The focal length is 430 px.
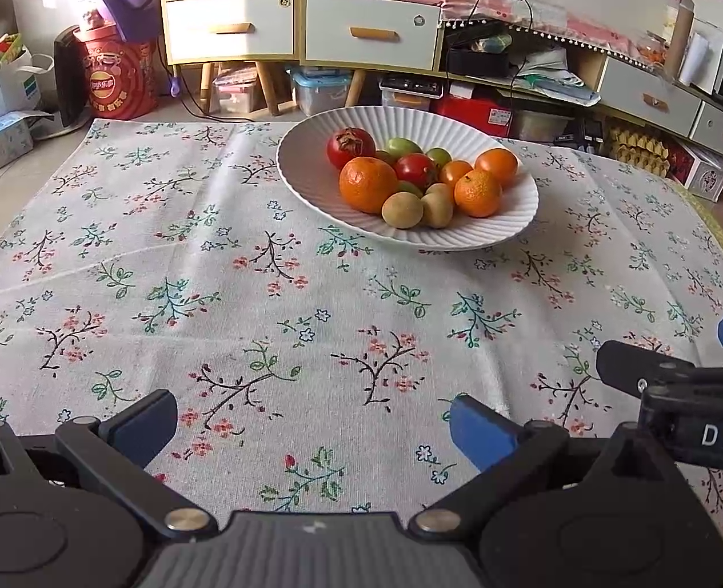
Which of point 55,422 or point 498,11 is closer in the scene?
point 55,422

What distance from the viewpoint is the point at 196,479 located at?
0.598ft

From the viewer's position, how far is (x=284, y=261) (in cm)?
29.2

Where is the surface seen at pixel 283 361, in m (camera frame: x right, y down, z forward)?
(-0.044, 0.038, 0.237)

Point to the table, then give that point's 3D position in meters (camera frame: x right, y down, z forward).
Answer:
(224, 306), at (-0.086, 0.008, 0.258)

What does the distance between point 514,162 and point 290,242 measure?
19.1cm

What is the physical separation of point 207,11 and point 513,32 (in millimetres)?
859

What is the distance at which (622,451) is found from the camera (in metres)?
0.076

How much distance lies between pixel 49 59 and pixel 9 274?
1433mm

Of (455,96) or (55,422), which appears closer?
(55,422)

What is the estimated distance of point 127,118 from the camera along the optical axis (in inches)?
45.27

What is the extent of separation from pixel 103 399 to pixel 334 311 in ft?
0.490

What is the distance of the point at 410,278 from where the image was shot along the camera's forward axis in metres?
0.292

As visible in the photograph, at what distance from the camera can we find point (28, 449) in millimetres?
69

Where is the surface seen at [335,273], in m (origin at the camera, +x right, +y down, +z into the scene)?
(-0.017, -0.014, 0.289)

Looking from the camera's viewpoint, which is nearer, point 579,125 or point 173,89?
point 173,89

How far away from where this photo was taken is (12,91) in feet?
3.137

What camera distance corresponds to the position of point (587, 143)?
116.1 centimetres
